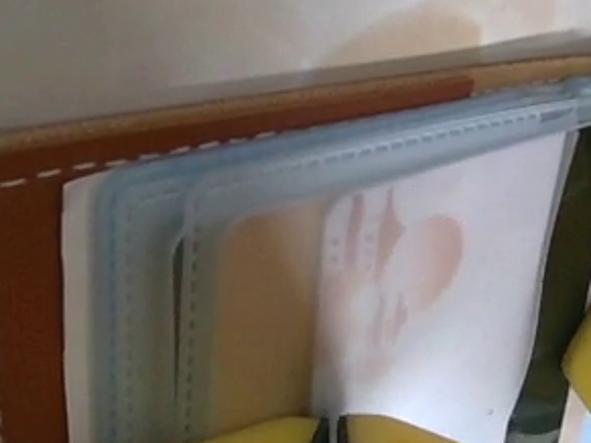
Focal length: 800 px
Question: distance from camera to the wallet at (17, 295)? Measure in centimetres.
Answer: ~6.9 centimeters

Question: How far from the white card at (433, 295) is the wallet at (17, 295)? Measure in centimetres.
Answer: ~5.0 centimeters

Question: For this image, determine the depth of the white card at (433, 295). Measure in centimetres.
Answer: ~9.8 centimeters

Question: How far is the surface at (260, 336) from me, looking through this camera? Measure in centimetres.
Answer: ~8.5 centimeters

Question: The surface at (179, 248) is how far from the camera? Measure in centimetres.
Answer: ~7.4 centimeters

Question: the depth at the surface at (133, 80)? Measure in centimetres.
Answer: ~6.9 centimeters

